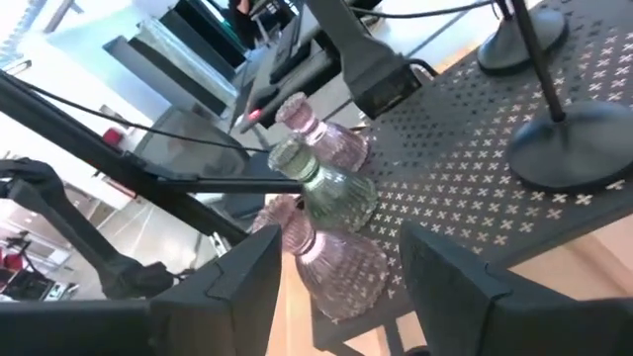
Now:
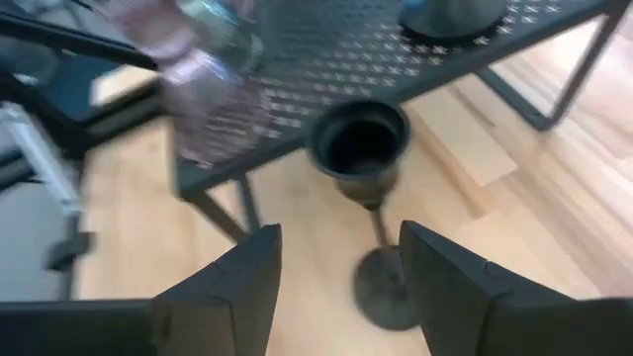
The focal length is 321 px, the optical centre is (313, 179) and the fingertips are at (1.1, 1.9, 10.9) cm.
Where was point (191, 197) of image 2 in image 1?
[330, 349]
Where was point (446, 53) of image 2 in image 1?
[565, 201]
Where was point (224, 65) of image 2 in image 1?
[337, 237]
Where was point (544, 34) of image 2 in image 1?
out of view
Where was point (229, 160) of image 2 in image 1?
[358, 316]
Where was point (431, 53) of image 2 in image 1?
[549, 201]
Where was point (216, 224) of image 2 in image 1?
out of view
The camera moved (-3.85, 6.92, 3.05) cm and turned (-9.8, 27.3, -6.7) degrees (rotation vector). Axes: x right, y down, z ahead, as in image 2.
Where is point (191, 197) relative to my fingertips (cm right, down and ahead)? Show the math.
Same point in image 1: (330, 349)
Lens distortion: small
Without the rotation = (330, 349) rotated by (9.8, -27.3, 6.7) degrees = (155, 289)
Shift in y = 289 − 197 = 92 px
Pixels from centre = 289 − 179 = 110 px
Depth = (focal length × move down − pixels from centre × move ahead) / shift = (321 × 6.92 − 110 × 3.05) / 92 = (2221.32 − 335.5) / 92 = 1885.82 / 92 = 20.5 cm
Right of the camera = (x − centre x) × depth / focal length = (191 − 313) × 20.5 / 321 = -7.8 cm
Down from the camera = (y − centre y) × depth / focal length = (197 − 179) × 20.5 / 321 = 1.1 cm
Offset = (right, down, depth) − fingertips = (-7.8, 1.1, 20.5) − (1.1, 1.9, 10.9) = (-8.9, -0.8, 9.6) cm
Would closing now pinch that exact spot? no
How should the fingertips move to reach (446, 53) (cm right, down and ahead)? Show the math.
Same point in image 1: (565, 201)
Lens distortion: small
Without the rotation = (565, 201) rotated by (9.8, -27.3, 6.7) degrees = (374, 162)
Shift in y = 162 − 53 = 109 px
Pixels from centre = 162 − 179 = -17 px
Depth = (focal length × move down − pixels from centre × move ahead) / shift = (321 × 6.92 − (-17) × 3.05) / 109 = (2221.32 − (-51.85)) / 109 = 2273.17 / 109 = 20.9 cm
Right of the camera = (x − centre x) × depth / focal length = (446 − 313) × 20.9 / 321 = 8.7 cm
Down from the camera = (y − centre y) × depth / focal length = (53 − 179) × 20.9 / 321 = -8.2 cm
Offset = (right, down, depth) − fingertips = (8.7, -8.2, 20.9) − (1.1, 1.9, 10.9) = (7.6, -10.1, 10.0) cm
Would closing now pinch that exact spot? no
